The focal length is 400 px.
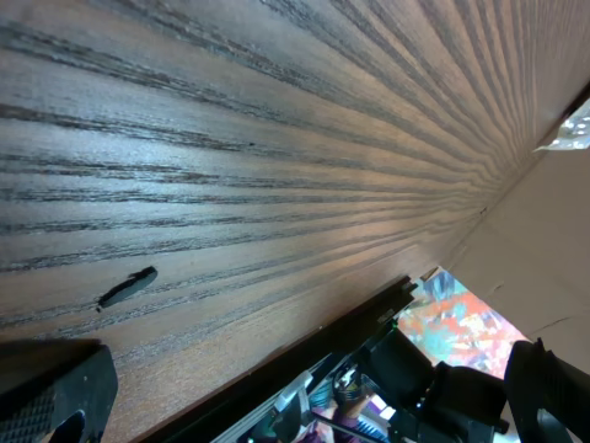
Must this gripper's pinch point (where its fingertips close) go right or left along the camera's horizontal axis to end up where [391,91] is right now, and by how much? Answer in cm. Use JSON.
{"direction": "right", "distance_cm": 2.4}

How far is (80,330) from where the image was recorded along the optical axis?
86mm

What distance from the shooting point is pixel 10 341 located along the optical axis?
2.86 inches

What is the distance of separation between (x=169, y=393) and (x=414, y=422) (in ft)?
0.888

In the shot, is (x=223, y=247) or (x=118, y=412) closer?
(x=223, y=247)

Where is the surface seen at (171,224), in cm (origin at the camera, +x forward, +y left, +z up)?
(8.2, 2.5, -0.1)

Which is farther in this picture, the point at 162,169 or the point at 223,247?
the point at 223,247

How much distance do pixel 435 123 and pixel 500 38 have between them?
3.6 cm

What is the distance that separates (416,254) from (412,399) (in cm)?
14.1

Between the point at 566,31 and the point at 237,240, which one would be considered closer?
the point at 237,240

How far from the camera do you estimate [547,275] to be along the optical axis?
692 mm

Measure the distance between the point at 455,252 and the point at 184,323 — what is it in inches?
29.50

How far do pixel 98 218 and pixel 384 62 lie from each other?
0.071m

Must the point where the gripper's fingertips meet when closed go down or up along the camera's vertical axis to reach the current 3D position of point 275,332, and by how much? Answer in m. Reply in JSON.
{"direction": "down", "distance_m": 0.026}

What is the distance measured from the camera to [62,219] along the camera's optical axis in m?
0.061

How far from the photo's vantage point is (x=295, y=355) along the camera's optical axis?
11.07 inches

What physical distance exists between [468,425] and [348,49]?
346 mm

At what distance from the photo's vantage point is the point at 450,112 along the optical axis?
0.513 feet

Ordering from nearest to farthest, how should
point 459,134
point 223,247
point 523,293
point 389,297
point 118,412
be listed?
point 223,247
point 118,412
point 459,134
point 389,297
point 523,293

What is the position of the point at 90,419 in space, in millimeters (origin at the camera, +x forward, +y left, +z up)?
(86, 44, -42)

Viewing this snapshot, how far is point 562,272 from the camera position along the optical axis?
0.678 m

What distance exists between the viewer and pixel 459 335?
1.612 m

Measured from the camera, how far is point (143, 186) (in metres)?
0.068

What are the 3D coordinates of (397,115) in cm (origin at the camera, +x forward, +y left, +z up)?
(12.2, -3.2, 3.3)

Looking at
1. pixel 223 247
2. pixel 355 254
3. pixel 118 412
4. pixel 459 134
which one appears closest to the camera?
pixel 223 247

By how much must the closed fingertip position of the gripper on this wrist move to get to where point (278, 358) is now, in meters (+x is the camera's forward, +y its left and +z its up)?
(0.175, 0.013, -0.059)

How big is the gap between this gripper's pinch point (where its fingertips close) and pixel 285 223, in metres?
0.043
